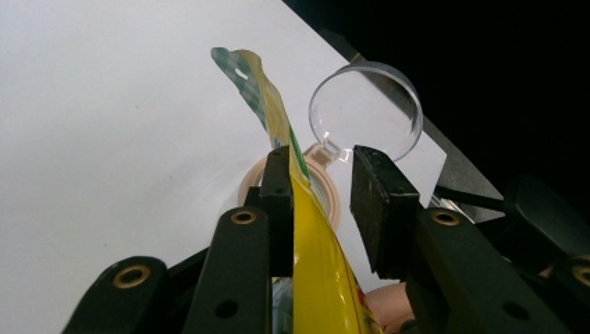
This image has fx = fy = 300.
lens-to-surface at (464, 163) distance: 150.3 centimetres
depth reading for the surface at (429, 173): 44.2 centimetres
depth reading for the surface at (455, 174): 150.6 centimetres
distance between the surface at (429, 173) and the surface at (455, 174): 122.9 centimetres
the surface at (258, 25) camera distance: 41.0 centimetres
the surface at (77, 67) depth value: 28.5 centimetres
